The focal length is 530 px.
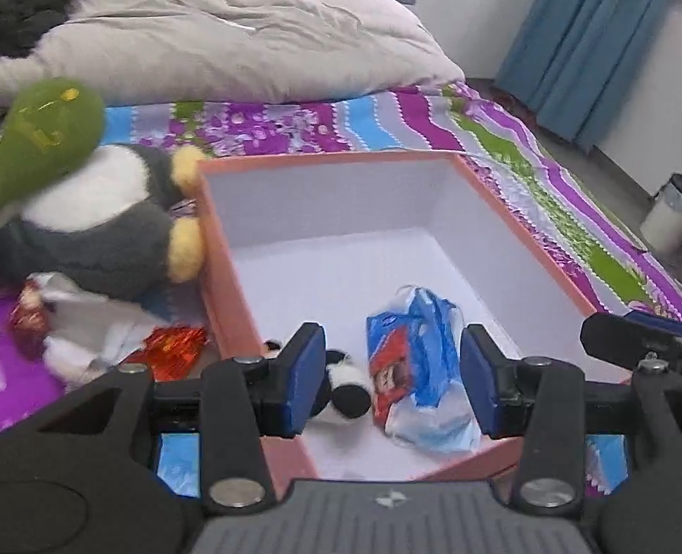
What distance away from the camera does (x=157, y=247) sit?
438mm

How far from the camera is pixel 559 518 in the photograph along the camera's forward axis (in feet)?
0.18

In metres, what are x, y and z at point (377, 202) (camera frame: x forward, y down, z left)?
(0.614, -0.088, -0.043)

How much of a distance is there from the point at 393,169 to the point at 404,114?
320mm

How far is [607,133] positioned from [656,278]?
1808 millimetres

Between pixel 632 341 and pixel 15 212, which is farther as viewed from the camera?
pixel 15 212

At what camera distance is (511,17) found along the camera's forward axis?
7.042ft

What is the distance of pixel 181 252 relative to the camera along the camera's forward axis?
0.45 meters

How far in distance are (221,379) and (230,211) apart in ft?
1.49

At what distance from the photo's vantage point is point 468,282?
61.4 cm

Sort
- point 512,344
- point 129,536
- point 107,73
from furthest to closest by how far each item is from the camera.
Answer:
1. point 107,73
2. point 512,344
3. point 129,536

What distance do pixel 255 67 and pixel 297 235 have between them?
302 millimetres

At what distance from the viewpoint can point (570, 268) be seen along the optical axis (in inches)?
26.09

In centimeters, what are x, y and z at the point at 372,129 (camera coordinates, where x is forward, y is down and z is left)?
(81.4, -23.4, -4.9)

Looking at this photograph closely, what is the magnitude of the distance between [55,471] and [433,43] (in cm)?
126.0

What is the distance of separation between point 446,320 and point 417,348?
1.42 inches

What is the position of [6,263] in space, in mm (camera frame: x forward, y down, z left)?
(413, -3, 307)

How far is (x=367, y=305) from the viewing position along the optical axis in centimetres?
56.5

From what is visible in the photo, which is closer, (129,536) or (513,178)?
(129,536)

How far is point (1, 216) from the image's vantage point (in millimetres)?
405

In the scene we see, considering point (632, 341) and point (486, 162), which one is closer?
point (632, 341)

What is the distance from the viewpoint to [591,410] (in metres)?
0.09

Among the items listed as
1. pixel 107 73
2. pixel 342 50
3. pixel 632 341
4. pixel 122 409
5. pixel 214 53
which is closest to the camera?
pixel 122 409
